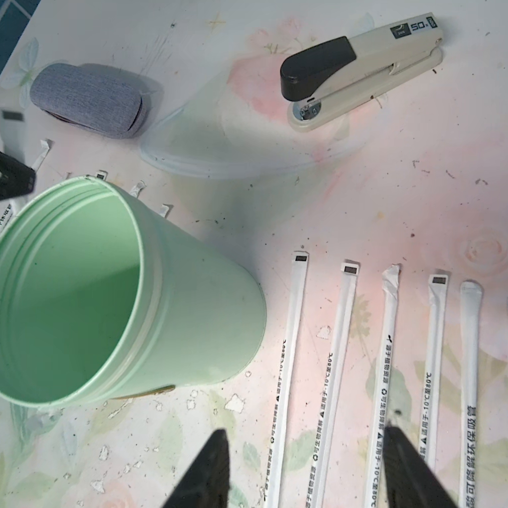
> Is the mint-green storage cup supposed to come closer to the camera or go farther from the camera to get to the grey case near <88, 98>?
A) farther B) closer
A
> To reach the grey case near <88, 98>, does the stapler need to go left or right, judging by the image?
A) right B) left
B
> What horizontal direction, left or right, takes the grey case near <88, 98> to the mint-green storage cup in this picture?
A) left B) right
B
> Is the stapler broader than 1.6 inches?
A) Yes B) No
A
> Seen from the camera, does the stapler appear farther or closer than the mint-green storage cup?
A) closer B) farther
B
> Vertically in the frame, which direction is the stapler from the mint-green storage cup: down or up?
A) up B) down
A
